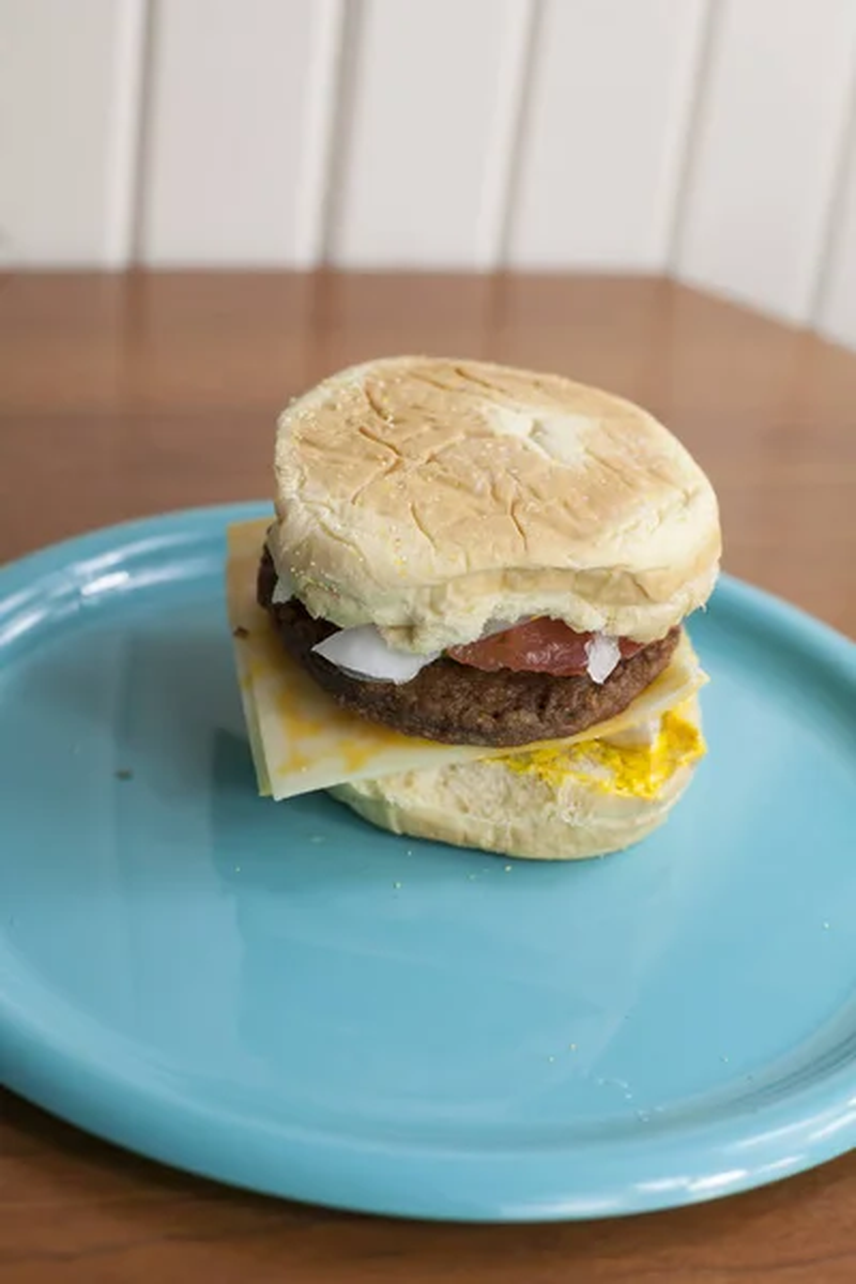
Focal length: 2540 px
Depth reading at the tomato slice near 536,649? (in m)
0.543 m

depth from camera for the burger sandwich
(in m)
0.530 m

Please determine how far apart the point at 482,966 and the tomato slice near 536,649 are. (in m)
0.069 m

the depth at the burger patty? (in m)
0.548 m

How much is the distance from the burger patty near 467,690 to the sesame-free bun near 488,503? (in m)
0.040 m

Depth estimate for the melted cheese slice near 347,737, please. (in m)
0.557 m

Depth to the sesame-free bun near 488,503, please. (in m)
0.543 m

